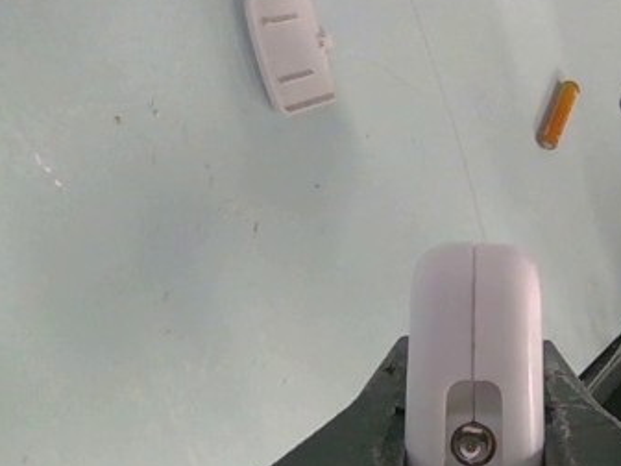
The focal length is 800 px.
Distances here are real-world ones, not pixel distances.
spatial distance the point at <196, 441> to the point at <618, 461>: 0.255 m
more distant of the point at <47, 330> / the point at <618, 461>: The point at <47, 330>
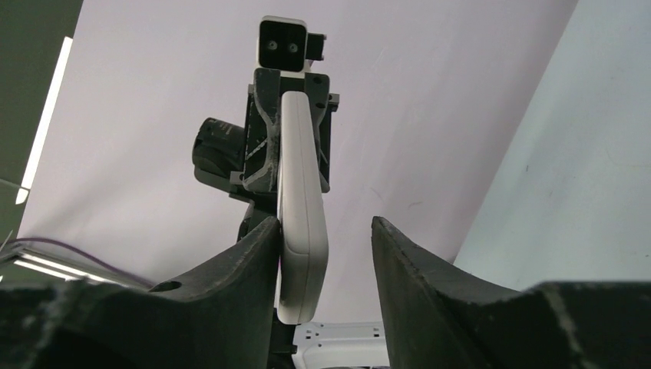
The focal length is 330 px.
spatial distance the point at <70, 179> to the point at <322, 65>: 0.601 m
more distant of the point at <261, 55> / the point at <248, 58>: The point at <248, 58>
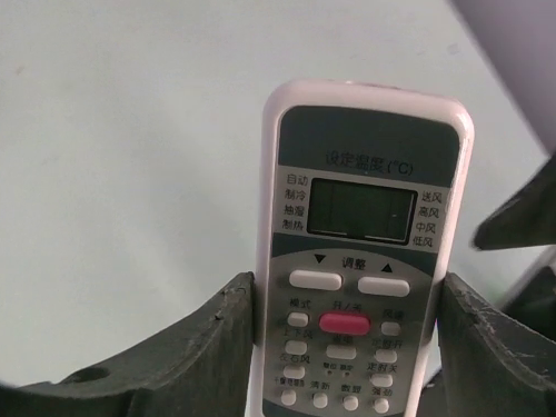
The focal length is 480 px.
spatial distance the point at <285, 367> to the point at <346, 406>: 0.023 m
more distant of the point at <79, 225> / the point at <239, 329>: The point at <79, 225>
